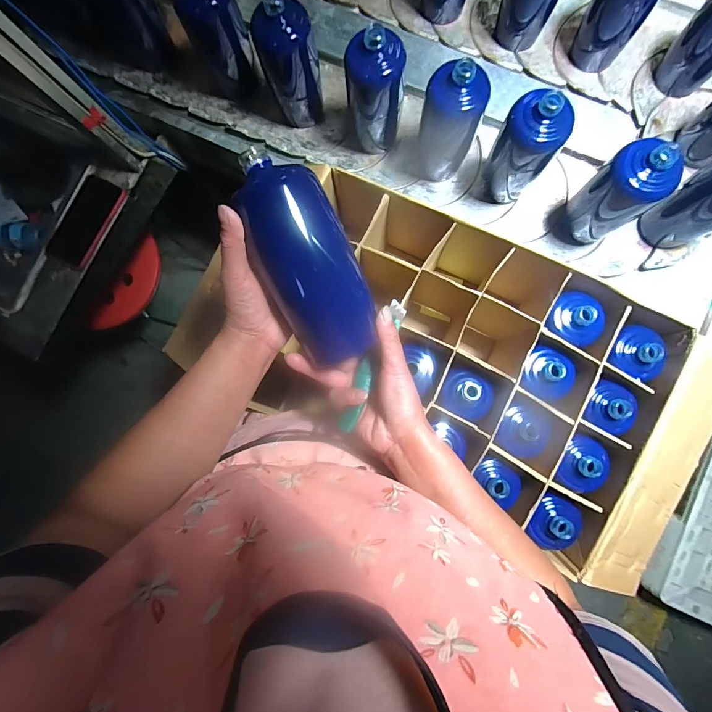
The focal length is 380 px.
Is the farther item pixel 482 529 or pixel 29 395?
pixel 29 395

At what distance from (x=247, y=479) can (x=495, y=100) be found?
0.690 meters

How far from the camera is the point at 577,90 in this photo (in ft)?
2.052

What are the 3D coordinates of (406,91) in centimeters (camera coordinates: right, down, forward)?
(8.6, -44.8, 64.3)

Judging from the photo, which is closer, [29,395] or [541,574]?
[541,574]

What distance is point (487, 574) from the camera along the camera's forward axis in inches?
8.87

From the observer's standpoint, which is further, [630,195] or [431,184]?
[431,184]

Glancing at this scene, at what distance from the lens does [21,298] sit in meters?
0.675

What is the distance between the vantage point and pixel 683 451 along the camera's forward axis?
0.550 meters

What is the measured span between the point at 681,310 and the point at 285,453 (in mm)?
695

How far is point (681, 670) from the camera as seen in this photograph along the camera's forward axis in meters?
1.175

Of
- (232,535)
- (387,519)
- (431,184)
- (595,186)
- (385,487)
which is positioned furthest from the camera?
(431,184)

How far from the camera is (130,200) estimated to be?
692 mm

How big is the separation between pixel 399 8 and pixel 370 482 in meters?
0.785

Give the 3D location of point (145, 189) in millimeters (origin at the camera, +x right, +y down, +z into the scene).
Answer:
(-397, -315, 719)

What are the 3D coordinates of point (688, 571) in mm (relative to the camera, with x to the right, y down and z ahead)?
(952, 615, 1078)

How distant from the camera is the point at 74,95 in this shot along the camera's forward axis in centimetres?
53.5

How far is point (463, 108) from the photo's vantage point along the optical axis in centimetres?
50.1

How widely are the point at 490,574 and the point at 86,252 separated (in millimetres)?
776

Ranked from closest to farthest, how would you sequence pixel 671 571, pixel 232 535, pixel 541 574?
pixel 232 535
pixel 541 574
pixel 671 571

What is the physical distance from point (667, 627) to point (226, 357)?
5.291ft

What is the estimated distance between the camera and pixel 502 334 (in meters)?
0.681

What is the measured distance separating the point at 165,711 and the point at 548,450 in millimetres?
500
